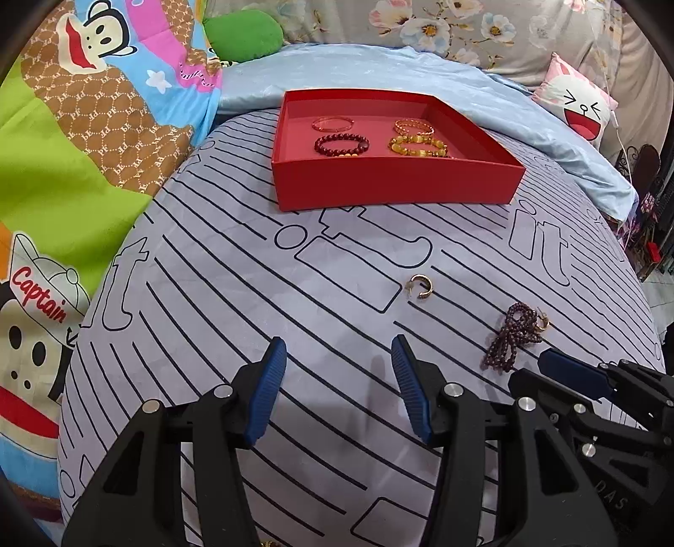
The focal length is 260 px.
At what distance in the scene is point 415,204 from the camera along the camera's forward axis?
223 mm

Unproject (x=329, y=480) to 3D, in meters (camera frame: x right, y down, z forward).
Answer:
(-0.004, 0.107, 0.102)

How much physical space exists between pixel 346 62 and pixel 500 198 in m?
0.617

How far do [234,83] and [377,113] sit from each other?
0.312 m

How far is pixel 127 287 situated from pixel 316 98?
0.350 m

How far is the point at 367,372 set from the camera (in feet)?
0.455

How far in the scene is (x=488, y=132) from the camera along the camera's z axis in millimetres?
364

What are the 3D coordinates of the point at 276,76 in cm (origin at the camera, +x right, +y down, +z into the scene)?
(-12.7, -41.3, 41.7)

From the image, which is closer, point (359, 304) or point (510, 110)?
point (359, 304)

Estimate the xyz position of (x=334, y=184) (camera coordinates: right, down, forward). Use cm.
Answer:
(-0.2, -6.9, 19.5)

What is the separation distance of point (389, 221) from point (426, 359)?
11.6cm

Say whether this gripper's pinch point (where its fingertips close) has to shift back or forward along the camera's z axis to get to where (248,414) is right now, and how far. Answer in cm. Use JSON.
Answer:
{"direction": "back", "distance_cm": 6.2}

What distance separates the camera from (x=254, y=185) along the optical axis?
23.8 centimetres

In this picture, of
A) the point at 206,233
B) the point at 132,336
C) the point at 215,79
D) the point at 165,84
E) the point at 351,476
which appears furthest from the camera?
the point at 215,79

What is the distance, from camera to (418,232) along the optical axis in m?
0.202

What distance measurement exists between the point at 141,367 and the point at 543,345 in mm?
287

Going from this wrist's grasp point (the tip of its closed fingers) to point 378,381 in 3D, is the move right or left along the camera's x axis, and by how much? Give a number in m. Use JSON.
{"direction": "right", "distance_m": 0.023}

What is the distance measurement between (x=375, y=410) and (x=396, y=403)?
1.2 cm

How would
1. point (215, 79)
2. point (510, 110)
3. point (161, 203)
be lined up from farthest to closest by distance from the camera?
point (510, 110)
point (215, 79)
point (161, 203)

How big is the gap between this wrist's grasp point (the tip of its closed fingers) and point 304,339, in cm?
2.8

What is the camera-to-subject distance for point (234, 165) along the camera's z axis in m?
0.262

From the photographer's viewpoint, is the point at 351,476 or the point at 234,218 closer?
the point at 351,476

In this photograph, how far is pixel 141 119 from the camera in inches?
10.01

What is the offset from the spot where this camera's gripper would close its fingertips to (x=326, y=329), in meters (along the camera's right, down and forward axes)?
(-0.006, -0.001, 0.024)

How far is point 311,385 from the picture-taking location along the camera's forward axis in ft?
0.439

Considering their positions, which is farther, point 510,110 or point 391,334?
point 510,110

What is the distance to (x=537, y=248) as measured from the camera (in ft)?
0.652
